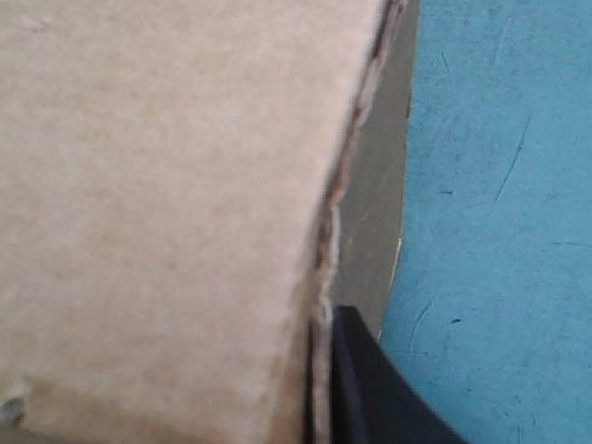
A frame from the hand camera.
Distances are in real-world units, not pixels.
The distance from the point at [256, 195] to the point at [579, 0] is 26.1 centimeters.
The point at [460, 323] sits 25.4 centimeters from the camera.
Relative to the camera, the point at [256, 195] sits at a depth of 7.9 centimeters.
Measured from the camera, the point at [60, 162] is 8.3 centimeters away.
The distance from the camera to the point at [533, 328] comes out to 25.0 centimeters.
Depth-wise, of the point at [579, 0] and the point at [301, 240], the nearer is the point at [301, 240].
